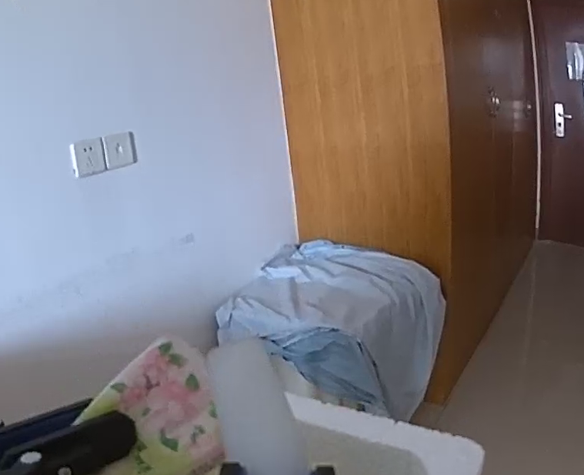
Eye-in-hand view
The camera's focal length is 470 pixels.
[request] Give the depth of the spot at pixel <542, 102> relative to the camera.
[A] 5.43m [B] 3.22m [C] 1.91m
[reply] [B]
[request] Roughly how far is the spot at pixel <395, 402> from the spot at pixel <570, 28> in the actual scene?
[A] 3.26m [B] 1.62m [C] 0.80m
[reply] [A]
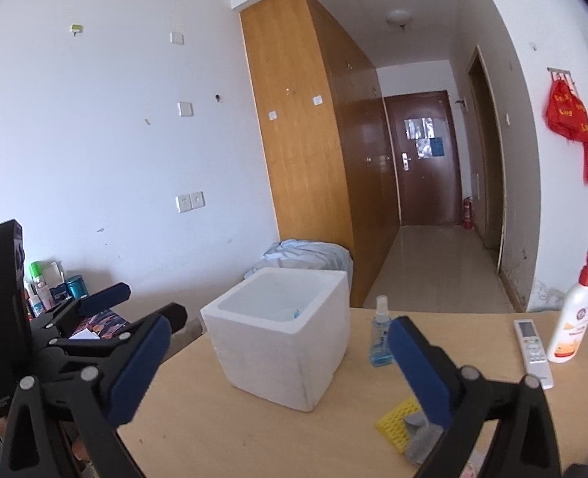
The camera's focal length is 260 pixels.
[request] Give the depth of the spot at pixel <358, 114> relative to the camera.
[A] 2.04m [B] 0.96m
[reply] [A]
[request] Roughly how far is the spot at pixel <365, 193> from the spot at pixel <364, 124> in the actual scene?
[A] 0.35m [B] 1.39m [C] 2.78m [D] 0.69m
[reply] [D]
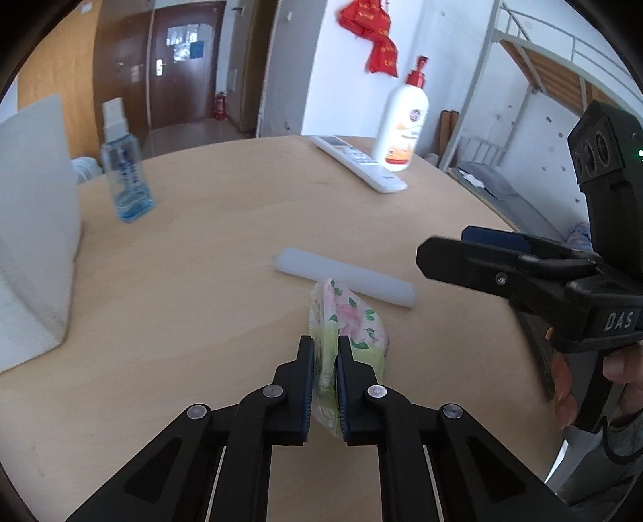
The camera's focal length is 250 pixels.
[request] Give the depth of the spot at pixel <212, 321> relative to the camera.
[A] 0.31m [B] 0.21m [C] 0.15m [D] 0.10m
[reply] [C]
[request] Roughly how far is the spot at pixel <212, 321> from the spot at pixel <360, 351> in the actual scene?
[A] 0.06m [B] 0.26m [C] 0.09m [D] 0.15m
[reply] [C]
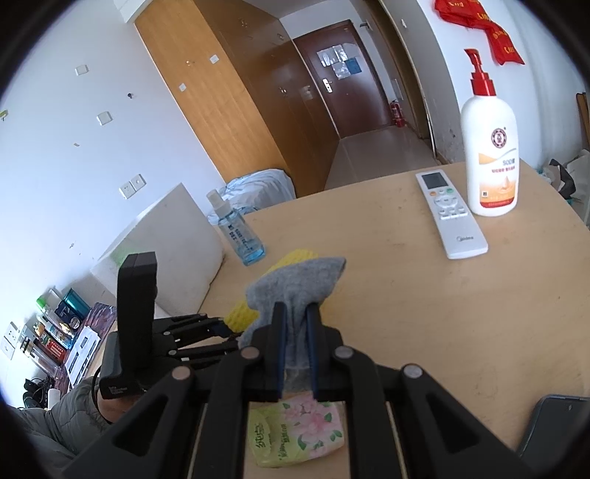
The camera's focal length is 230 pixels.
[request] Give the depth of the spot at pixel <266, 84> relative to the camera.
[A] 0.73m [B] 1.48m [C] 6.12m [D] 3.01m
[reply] [B]
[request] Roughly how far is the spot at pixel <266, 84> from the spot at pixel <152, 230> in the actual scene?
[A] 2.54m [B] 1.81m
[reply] [B]
